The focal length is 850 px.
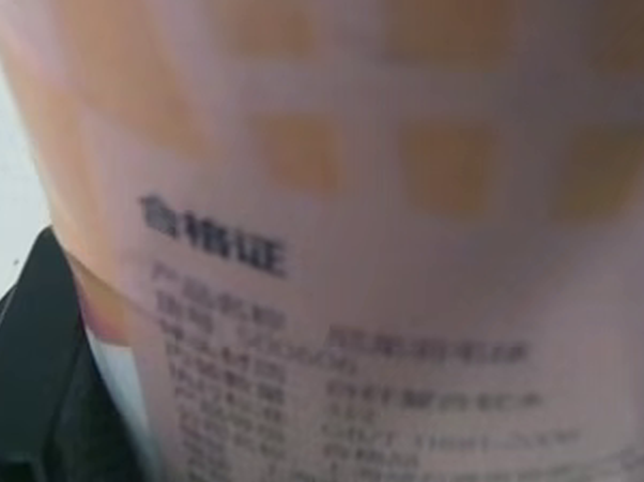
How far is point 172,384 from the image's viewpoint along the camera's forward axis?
2.25 inches

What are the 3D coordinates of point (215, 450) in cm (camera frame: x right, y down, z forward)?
(-0.7, 1.4, 5.9)

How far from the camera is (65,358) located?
63 mm

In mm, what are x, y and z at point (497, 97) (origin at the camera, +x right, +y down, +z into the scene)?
(10, -8, 46)

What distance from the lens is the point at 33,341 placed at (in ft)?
0.211

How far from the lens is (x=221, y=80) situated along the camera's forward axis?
0.158ft

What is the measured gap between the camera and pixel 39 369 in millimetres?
63

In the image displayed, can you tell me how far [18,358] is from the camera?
6.3cm

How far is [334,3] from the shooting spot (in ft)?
0.143

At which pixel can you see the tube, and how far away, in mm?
(418,88), 46 mm

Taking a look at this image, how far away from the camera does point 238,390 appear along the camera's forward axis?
55 mm

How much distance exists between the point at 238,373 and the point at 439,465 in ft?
0.047
